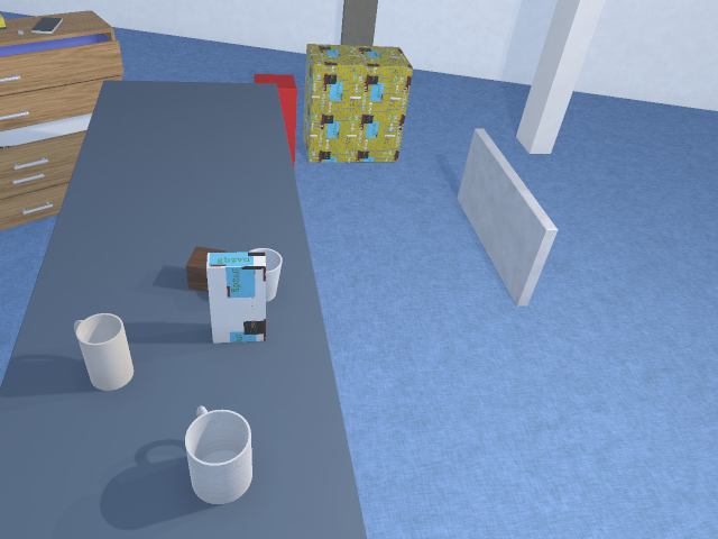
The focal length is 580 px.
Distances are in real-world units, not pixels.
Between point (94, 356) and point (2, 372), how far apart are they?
1272 millimetres

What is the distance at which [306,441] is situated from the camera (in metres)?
0.882

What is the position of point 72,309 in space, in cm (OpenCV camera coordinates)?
(-51.6, 7.2, 103.9)

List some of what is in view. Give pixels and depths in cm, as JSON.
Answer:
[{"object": "mug", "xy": [217, 447], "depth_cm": 84.5}, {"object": "box", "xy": [237, 295], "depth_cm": 94.7}]

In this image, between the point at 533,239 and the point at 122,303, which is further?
the point at 533,239

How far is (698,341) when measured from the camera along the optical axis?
7.586 feet

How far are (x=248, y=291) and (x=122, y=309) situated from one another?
27.4 centimetres

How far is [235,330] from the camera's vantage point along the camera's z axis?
3.279 ft

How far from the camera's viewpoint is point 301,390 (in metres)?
0.955

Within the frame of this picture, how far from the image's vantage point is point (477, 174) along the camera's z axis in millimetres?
2677

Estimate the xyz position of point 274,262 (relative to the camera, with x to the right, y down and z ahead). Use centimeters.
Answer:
(-16.2, -1.4, 110.0)

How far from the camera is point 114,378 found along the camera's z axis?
904mm

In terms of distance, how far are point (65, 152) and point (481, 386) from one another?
5.869 ft

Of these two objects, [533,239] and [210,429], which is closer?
[210,429]

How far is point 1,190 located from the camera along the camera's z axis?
229.1 cm

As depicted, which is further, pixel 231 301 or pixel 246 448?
pixel 231 301

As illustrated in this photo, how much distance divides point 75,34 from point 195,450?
1949 mm

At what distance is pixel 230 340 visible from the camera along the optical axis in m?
1.014
